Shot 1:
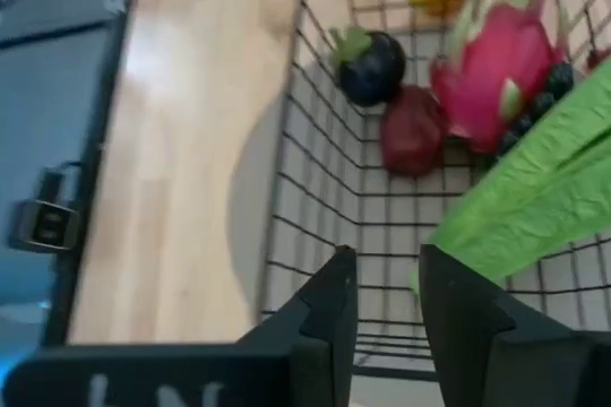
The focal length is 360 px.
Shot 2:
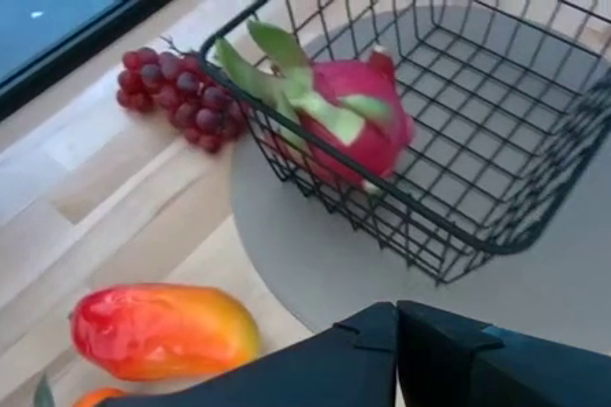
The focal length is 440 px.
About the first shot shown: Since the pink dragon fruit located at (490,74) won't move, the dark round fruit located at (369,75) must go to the right in the image to meet it.
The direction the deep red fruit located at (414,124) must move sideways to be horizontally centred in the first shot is left.
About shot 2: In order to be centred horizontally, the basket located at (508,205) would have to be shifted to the left.
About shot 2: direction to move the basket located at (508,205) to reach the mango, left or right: left
